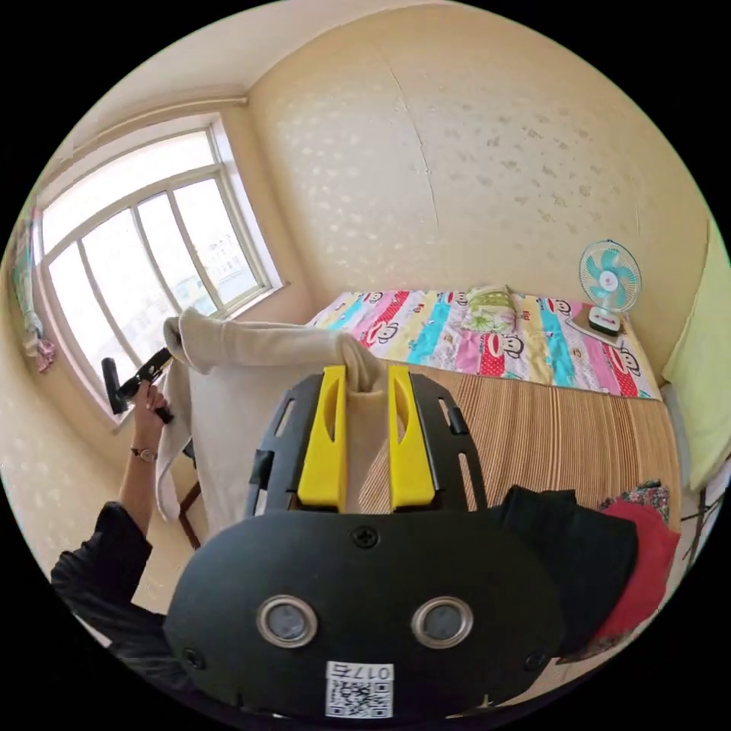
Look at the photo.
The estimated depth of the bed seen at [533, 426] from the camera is 0.59 m.
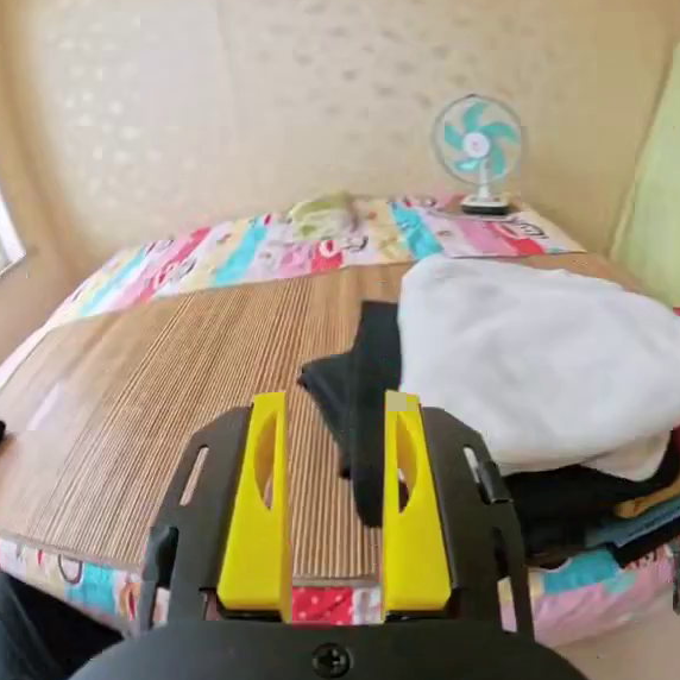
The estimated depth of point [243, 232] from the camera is 1.56 m.
